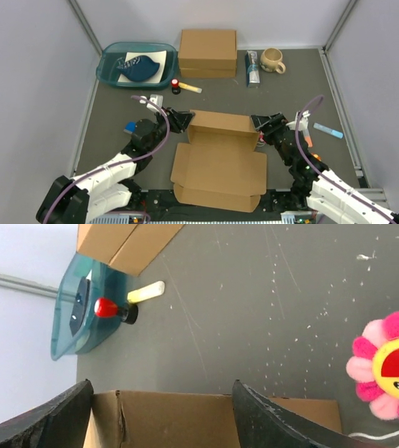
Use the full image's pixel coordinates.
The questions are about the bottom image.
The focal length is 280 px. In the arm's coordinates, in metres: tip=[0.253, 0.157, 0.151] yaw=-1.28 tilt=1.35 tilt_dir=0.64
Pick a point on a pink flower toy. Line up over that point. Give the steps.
Pink flower toy: at (378, 365)
Going straight down, the gripper lands at: (316, 403)
Gap right in the picture ~ 0.056 m
Gap up in the picture ~ 0.019 m
Picture right, in the arm's axes = (cos(yaw), sin(yaw)) = (cos(-1.28), sin(-1.28)) = (0.287, -0.958)
Picture up, in the arm's axes = (-sin(yaw), cos(yaw)) = (0.958, 0.287)
Move = gap right * picture right + gap up * picture up = 0.056 * (0.287, -0.958) + 0.019 * (0.958, 0.287) = (0.034, -0.048) m
New position = tip + move = (0.253, 0.157) + (0.034, -0.048) = (0.287, 0.109) m
Length of the move = sqrt(0.034**2 + (-0.048)**2) = 0.059 m
Lined up before the move (within 0.02 m)? 0.059 >= 0.02, so no
